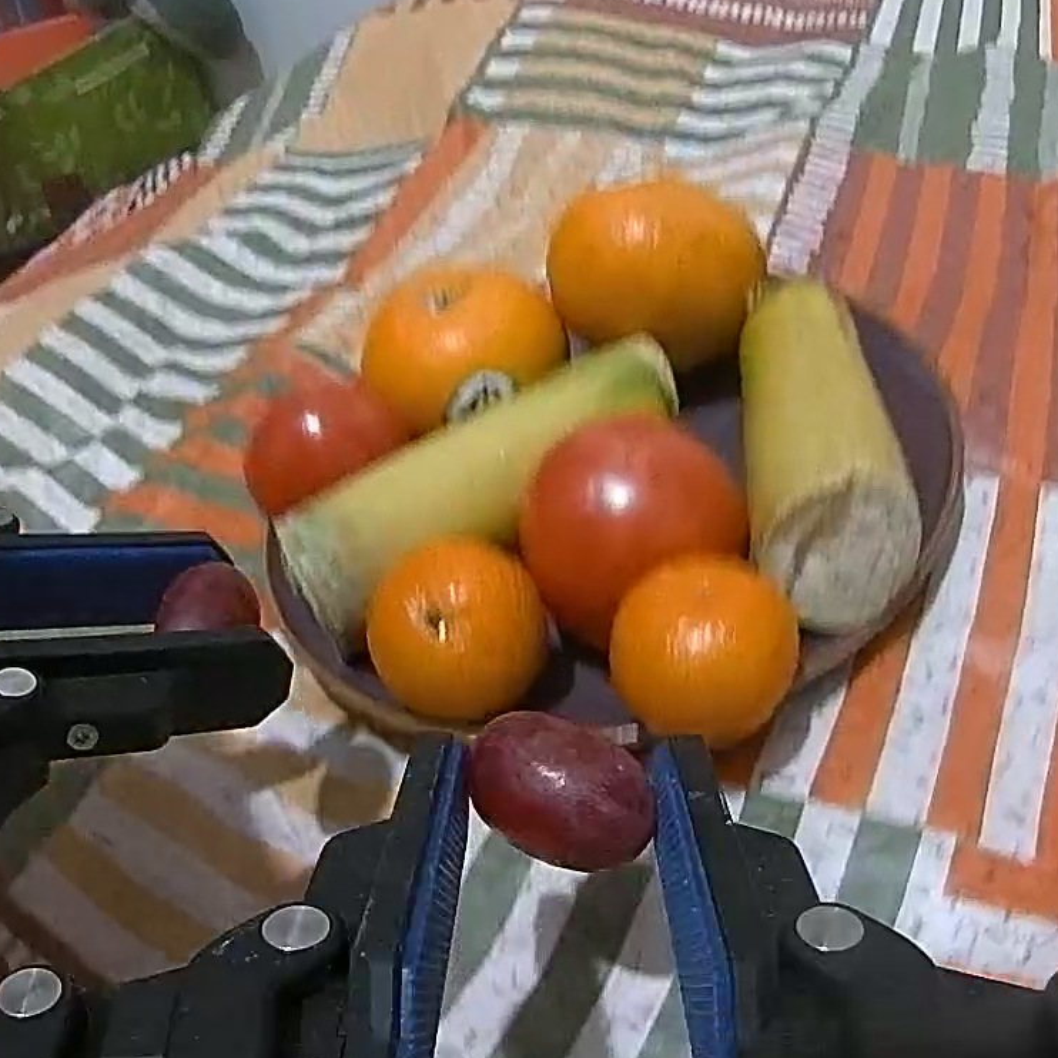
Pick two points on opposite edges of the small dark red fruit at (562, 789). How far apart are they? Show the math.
Physical span: about 1.9 cm
Edges: (526, 851), (596, 734)
Apparent span = sqrt((596 - 526)^2 + (851 - 734)^2) = 136 px
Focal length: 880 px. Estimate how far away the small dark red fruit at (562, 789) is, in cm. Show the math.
Distance from the camera = focal length * physical span / apparent span = 880 * 1.9 / 136 = 12.3 cm
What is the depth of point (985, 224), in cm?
29.6
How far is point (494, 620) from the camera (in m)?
0.172
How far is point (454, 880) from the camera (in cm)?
9.9
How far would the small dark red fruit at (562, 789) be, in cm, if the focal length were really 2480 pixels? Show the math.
Distance from the camera = focal length * physical span / apparent span = 2480 * 1.9 / 136 = 34.6 cm
